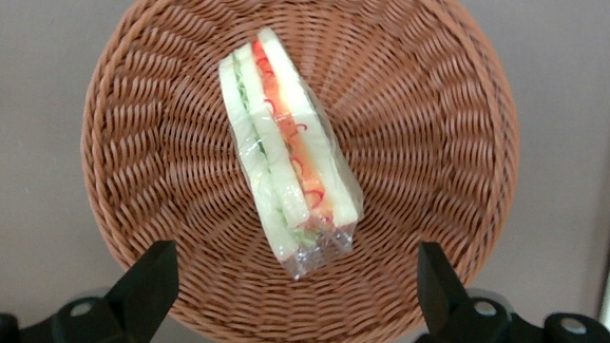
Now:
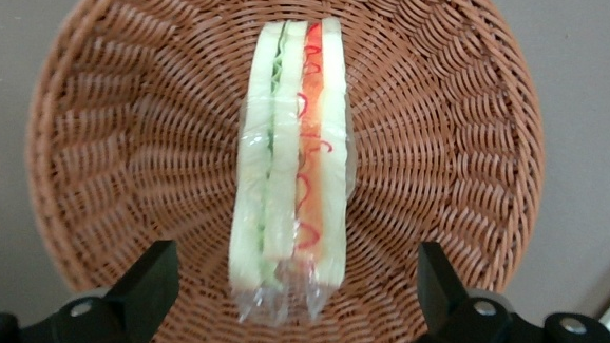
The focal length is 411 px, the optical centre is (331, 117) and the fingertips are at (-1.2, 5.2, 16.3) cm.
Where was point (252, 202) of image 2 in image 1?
[264, 194]
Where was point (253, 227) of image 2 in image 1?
[273, 212]
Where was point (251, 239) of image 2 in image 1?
[276, 220]
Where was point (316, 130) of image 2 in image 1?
[289, 119]
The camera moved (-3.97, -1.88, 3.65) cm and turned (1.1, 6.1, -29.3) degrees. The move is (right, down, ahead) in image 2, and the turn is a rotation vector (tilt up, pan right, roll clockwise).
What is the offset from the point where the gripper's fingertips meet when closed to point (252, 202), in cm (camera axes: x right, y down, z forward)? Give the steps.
In image 1: (264, 194)
Lens distortion: small
Corrected for the turn = (264, 194) rotated by (-1.1, -6.1, 29.3) degrees = (187, 149)
Disparity in x = 187 - 252 = -65 px
Pixels from centre = 187 - 331 = -144 px
Depth = (focal length * move right - pixels from centre * move ahead) / disparity = (411 * (-3.97) - (-144) * 3.65) / (-65) = (-1631.67 - (-525.6)) / (-65) = -1106.07 / (-65) = 17.0 cm
Right of the camera = (x - centre x) * depth / focal length = (252 - 331) * 17.0 / 411 = -3.3 cm
Down from the camera = (y - centre y) * depth / focal length = (202 - 117) * 17.0 / 411 = 3.5 cm
Offset = (right, down, depth) - fingertips = (-3.3, 3.5, 17.0) - (-1.2, 5.2, 16.3) = (-2.1, -1.7, 0.7) cm
Would closing now pinch that exact spot? maybe
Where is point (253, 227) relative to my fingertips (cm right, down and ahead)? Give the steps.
In image 1: (273, 212)
Lens distortion: small
Corrected for the turn = (273, 212) rotated by (-1.1, -6.1, 29.3) degrees = (186, 170)
Disparity in x = 186 - 253 = -67 px
Pixels from centre = 186 - 331 = -145 px
Depth = (focal length * move right - pixels from centre * move ahead) / disparity = (411 * (-3.97) - (-145) * 3.65) / (-67) = (-1631.67 - (-529.25)) / (-67) = -1102.42 / (-67) = 16.5 cm
Right of the camera = (x - centre x) * depth / focal length = (253 - 331) * 16.5 / 411 = -3.1 cm
Down from the camera = (y - centre y) * depth / focal length = (227 - 117) * 16.5 / 411 = 4.4 cm
Offset = (right, down, depth) - fingertips = (-3.1, 4.4, 16.5) - (-1.2, 5.2, 16.3) = (-1.9, -0.8, 0.2) cm
Would closing now pinch that exact spot? yes
